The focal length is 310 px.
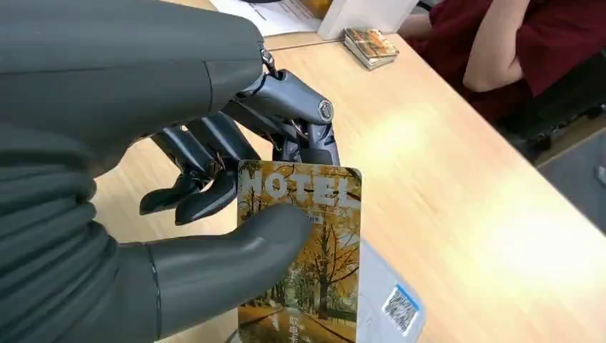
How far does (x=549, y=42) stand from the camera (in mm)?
494

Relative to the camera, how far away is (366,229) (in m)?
0.242

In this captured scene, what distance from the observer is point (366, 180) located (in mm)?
276

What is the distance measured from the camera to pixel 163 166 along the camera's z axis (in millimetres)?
197

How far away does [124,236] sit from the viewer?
0.165 metres

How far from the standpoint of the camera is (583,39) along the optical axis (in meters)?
0.478

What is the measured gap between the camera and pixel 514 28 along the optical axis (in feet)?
1.679

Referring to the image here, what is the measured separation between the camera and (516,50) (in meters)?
0.527
